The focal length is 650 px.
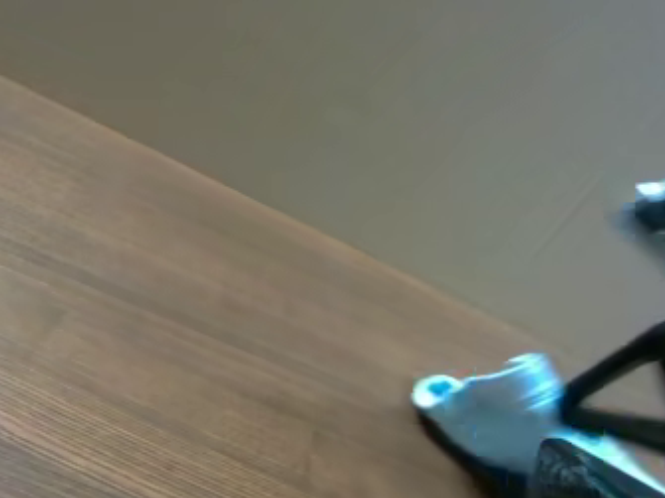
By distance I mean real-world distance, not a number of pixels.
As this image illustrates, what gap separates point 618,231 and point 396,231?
0.650ft

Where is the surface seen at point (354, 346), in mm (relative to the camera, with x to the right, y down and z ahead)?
(15, 73, 496)

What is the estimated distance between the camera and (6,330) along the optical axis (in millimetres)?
320

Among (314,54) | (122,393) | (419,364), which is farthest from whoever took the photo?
(314,54)

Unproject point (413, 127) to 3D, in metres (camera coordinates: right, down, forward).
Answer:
(0.070, -0.108, 0.594)

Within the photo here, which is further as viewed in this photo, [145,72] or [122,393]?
[145,72]

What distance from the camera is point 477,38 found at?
1.832 ft

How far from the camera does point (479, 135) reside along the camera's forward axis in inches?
23.49

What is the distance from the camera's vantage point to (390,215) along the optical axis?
635 mm

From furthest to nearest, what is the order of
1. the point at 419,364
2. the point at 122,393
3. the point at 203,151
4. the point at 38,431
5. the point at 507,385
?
the point at 203,151 → the point at 419,364 → the point at 507,385 → the point at 122,393 → the point at 38,431

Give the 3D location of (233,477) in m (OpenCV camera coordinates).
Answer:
(-0.051, 0.117, 0.326)

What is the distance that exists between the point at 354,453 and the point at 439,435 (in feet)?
0.29

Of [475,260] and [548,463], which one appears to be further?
[475,260]

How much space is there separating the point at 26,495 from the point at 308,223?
0.42 metres

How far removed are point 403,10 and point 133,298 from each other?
0.33 metres

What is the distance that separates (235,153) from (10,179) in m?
0.22

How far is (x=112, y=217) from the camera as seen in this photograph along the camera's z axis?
46.7 centimetres

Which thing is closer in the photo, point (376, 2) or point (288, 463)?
point (288, 463)

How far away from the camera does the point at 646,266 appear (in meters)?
0.66

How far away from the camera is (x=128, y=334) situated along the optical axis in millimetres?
370

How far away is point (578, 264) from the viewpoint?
65.5cm

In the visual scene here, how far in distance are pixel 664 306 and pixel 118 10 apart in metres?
0.58

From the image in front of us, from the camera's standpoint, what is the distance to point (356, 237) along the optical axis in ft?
2.12
